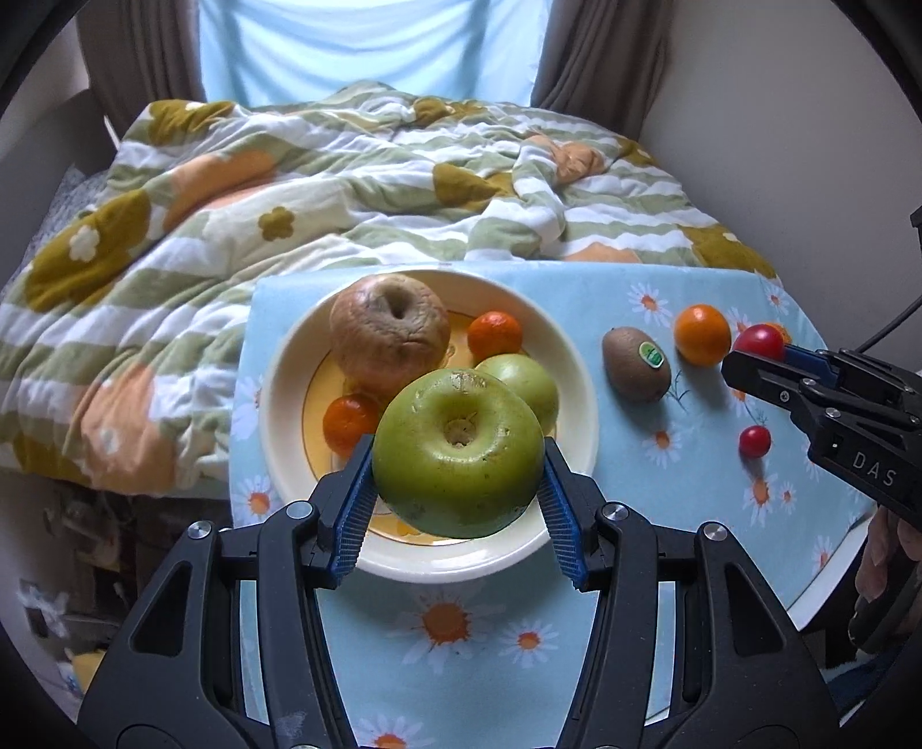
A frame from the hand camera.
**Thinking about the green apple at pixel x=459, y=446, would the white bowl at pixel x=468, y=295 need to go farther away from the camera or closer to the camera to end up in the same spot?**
Closer

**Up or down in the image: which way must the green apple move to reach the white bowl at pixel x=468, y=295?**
Up

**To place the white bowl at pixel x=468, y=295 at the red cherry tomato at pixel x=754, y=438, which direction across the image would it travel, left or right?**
Right

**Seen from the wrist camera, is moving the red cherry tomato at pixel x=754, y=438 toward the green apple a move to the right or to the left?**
Left

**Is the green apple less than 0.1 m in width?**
Yes

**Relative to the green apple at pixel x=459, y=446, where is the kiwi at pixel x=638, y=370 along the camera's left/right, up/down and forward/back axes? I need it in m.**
Right 0.127 m; up 0.012 m; forward 0.138 m

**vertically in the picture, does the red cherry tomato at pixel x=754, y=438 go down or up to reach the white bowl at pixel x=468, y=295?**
Up

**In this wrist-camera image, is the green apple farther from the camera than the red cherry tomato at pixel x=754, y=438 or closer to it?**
Closer

